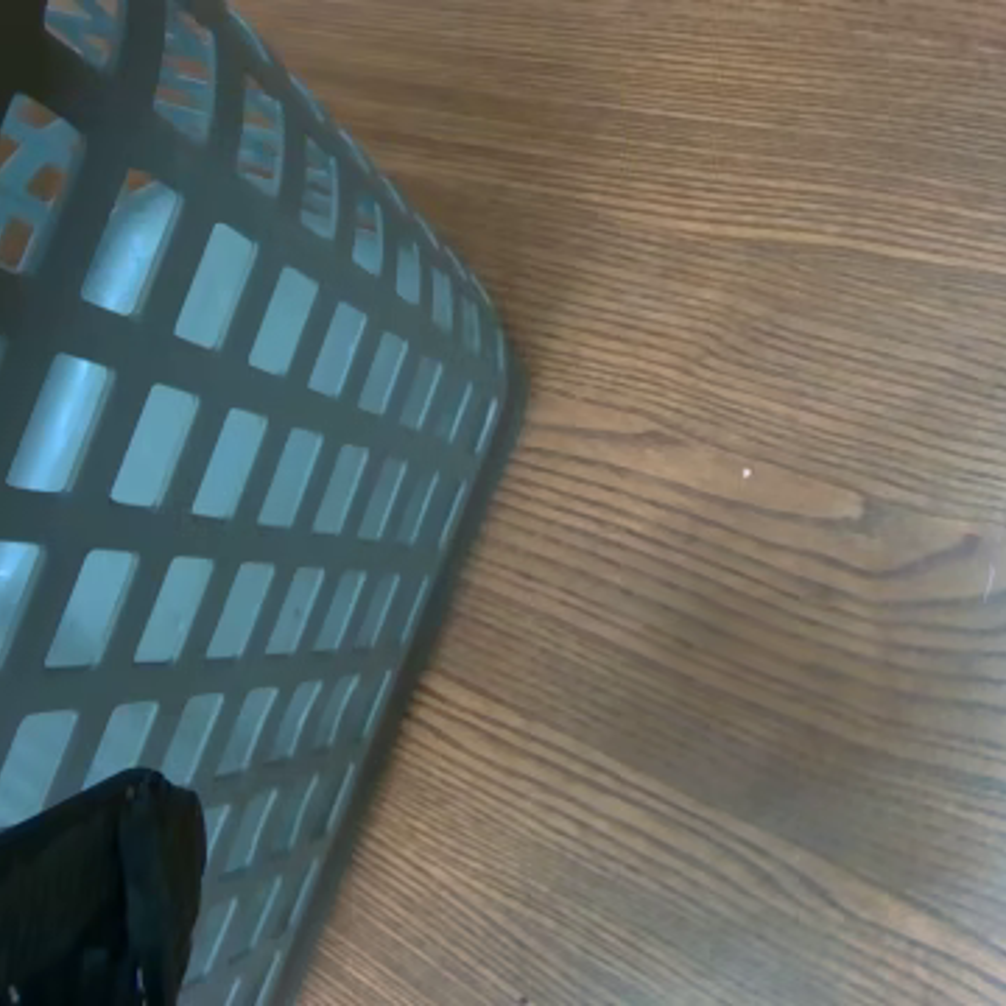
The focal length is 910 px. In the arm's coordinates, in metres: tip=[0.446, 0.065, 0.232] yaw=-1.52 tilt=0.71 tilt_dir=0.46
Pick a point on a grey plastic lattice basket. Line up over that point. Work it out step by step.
Grey plastic lattice basket: pixel (127, 375)
Spot straight below the gripper: (837, 720)
Gap right in the picture ≈ -0.114 m
Gap up in the picture ≈ 0.072 m
Picture right, in the arm's axes = (cos(yaw), sin(yaw)) = (cos(-1.52), sin(-1.52)) = (0.051, -0.999)
Picture up, in the arm's axes = (-sin(yaw), cos(yaw)) = (0.999, 0.051)
Move = gap right × picture right + gap up × picture up = -0.114 × (0.051, -0.999) + 0.072 × (0.999, 0.051) = (0.066, 0.118) m
Target = tip + move = (0.446, 0.065) + (0.066, 0.118) = (0.512, 0.183) m
Distance to move = √(0.066² + 0.118²) = 0.135 m
Lined up to begin with (within 0.02 m)? 0.135 ≥ 0.02, so no
